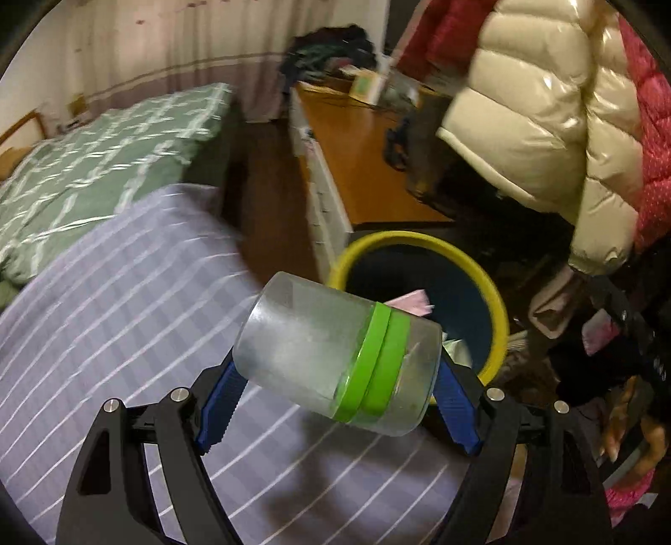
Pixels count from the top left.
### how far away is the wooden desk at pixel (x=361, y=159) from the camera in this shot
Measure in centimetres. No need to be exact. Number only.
77

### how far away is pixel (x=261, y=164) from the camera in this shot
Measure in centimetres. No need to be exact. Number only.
183

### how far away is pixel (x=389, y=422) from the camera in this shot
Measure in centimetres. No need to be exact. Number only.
8

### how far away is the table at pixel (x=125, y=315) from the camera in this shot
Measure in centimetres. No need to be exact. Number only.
18

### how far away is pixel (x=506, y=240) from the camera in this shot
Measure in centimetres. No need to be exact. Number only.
38

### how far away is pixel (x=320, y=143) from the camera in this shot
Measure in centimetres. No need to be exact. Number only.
82

